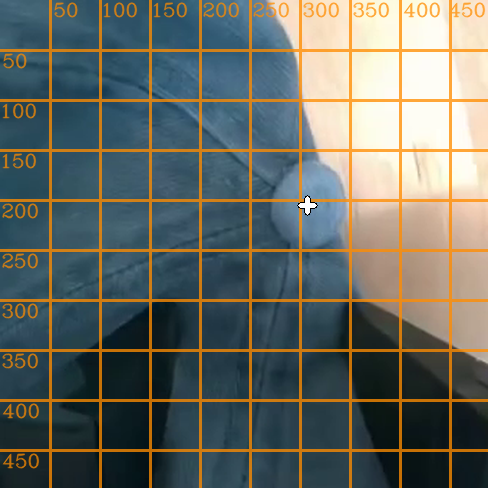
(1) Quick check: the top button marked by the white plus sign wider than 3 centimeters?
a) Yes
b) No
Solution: b) No
